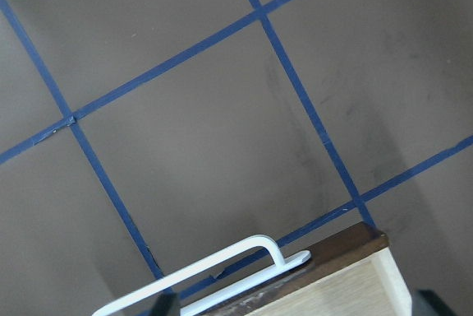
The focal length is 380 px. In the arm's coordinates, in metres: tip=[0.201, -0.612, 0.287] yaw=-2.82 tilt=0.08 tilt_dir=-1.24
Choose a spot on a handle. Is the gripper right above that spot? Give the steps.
Handle: at (283, 264)
Where the gripper would land: (276, 206)
Gap right in the picture ≈ 0.002 m
Gap up in the picture ≈ -0.025 m
Picture right, in the arm's axes = (cos(yaw), sin(yaw)) = (cos(-2.82), sin(-2.82)) = (-0.949, -0.316)
Picture up, in the arm's axes = (-sin(yaw), cos(yaw)) = (0.316, -0.949)
Move = gap right × picture right + gap up × picture up = 0.002 × (-0.949, -0.316) + (-0.025) × (0.316, -0.949) = (-0.010, 0.023) m
New position = tip + move = (0.201, -0.612) + (-0.010, 0.023) = (0.191, -0.589) m
Length of the move = √((-0.010)² + 0.023²) = 0.025 m
Lined up (within 0.02 m)? 0.025 ≥ 0.02, so no
